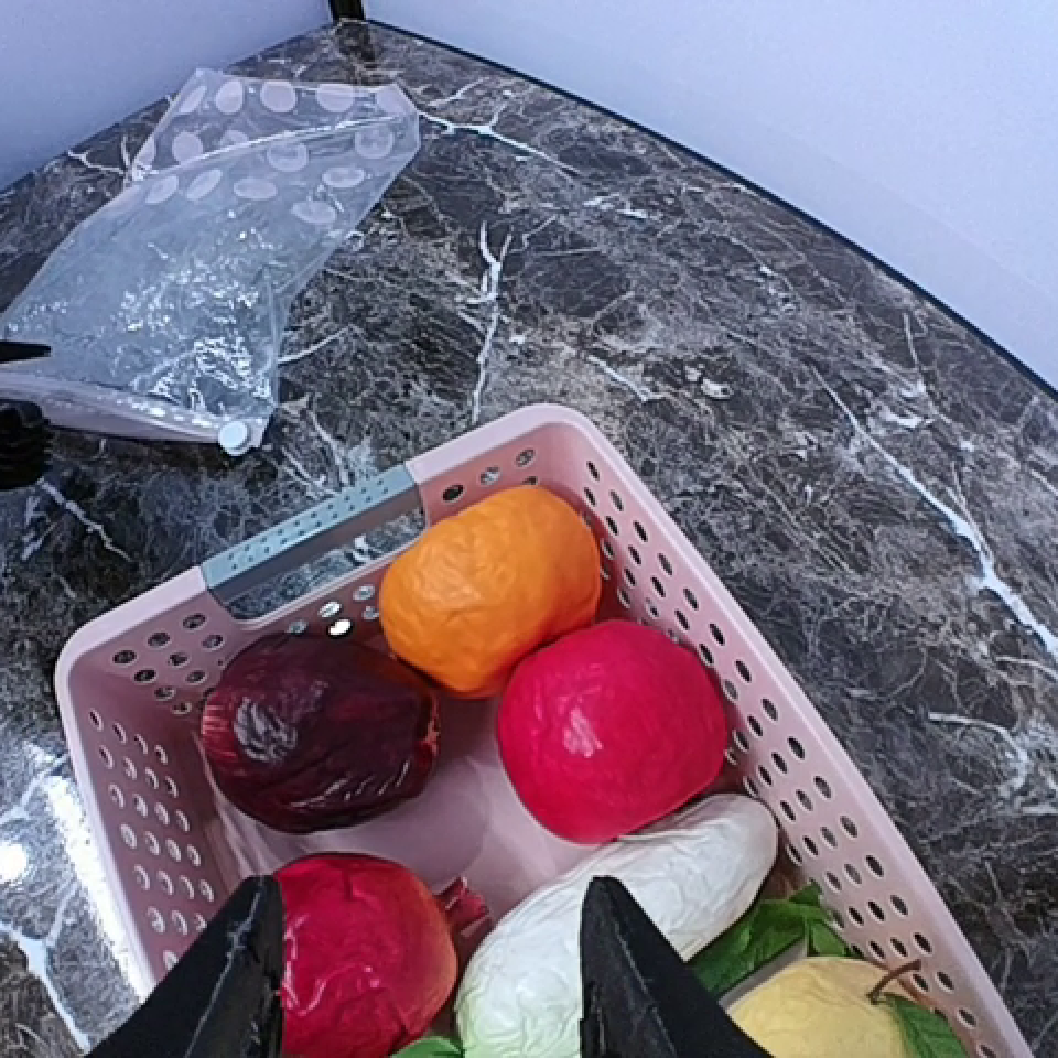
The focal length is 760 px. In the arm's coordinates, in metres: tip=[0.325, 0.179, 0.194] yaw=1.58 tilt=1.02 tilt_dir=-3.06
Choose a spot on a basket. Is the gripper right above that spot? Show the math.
Basket: pixel (137, 671)
Going straight down, the gripper lands at: (489, 940)
Gap right in the image ≈ -0.125 m
Gap up in the image ≈ 0.091 m
Image right, in the arm's axes = (cos(yaw), sin(yaw)) = (cos(1.58), sin(1.58)) = (-0.009, 1.000)
Image up, in the arm's axes = (-sin(yaw), cos(yaw)) = (-1.000, -0.009)
Move = gap right × image right + gap up × image up = -0.125 × (-0.009, 1.000) + 0.091 × (-1.000, -0.009) = (-0.090, -0.126) m
Goal = tip + move = (0.325, 0.179) + (-0.090, -0.126) = (0.235, 0.053) m
Distance to move = √((-0.090)² + (-0.126)²) = 0.155 m
Lined up (within 0.02 m)? 0.155 ≥ 0.02, so no
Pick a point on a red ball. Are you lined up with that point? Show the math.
Red ball: pixel (613, 726)
Going straight down, the gripper lands at: (489, 940)
Gap right in the image ≈ 0.040 m
Gap up in the image ≈ 0.060 m
Image right, in the arm's axes = (cos(yaw), sin(yaw)) = (cos(1.58), sin(1.58)) = (-0.009, 1.000)
Image up, in the arm's axes = (-sin(yaw), cos(yaw)) = (-1.000, -0.009)
Move = gap right × image right + gap up × image up = 0.040 × (-0.009, 1.000) + 0.060 × (-1.000, -0.009) = (-0.060, 0.039) m
Goal = tip + move = (0.325, 0.179) + (-0.060, 0.039) = (0.265, 0.218) m
Distance to move = √((-0.060)² + 0.039²) = 0.072 m
Lined up (within 0.02 m)? 0.072 ≥ 0.02, so no
